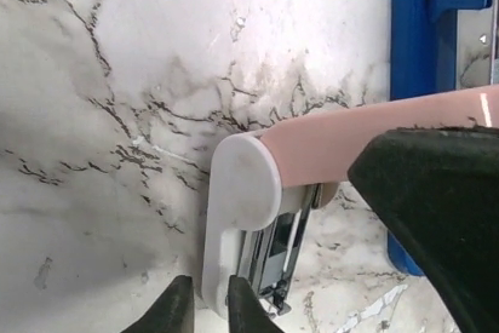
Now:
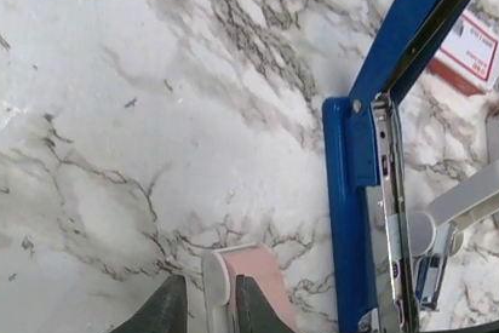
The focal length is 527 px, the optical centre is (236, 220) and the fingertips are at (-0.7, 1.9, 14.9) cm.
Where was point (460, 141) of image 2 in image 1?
out of view
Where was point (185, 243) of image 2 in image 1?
[164, 114]
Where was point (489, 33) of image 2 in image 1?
out of view
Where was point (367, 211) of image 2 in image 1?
[454, 52]
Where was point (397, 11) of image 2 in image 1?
out of view
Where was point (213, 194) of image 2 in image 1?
[210, 24]
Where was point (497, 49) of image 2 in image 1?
out of view
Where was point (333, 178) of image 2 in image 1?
out of view
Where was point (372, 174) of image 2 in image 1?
out of view
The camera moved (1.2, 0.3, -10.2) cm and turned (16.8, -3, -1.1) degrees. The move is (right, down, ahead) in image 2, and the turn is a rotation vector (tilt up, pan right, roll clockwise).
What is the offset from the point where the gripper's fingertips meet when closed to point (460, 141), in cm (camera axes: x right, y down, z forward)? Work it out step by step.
In image 1: out of view, so can't triangulate
Depth by eye ≈ 32.9 cm
Right of the camera = (x - centre x) · depth / focal length = (460 - 236) · 32.9 / 527 = 14.0 cm
Down from the camera = (y - centre y) · depth / focal length = (141 - 220) · 32.9 / 527 = -4.9 cm
Offset = (right, down, depth) - fingertips = (14.0, -4.9, 32.9) - (-0.7, 1.9, 14.9) = (14.7, -6.8, 18.0) cm
Between the fingers? no
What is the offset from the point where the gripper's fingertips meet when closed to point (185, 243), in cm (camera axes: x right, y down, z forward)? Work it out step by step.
In image 1: (164, 114)
Lens distortion: small
Corrected for the turn = (164, 114) rotated by (-16.8, 3, 1.1) degrees = (194, 269)
Parallax in y = 269 - 243 = 26 px
Pixels from centre = 269 - 220 = 49 px
Depth = (focal length · move down - pixels from centre · move ahead) / parallax = (527 · 0.3 - 49 · (-10.2)) / 26 = (158.1 - (-499.8)) / 26 = 657.9 / 26 = 25.3 cm
Right of the camera = (x - centre x) · depth / focal length = (185 - 236) · 25.3 / 527 = -2.4 cm
Down from the camera = (y - centre y) · depth / focal length = (243 - 220) · 25.3 / 527 = 1.1 cm
Offset = (right, down, depth) - fingertips = (-2.4, 1.1, 25.3) - (-0.7, 1.9, 14.9) = (-1.7, -0.8, 10.4) cm
Between the fingers? no
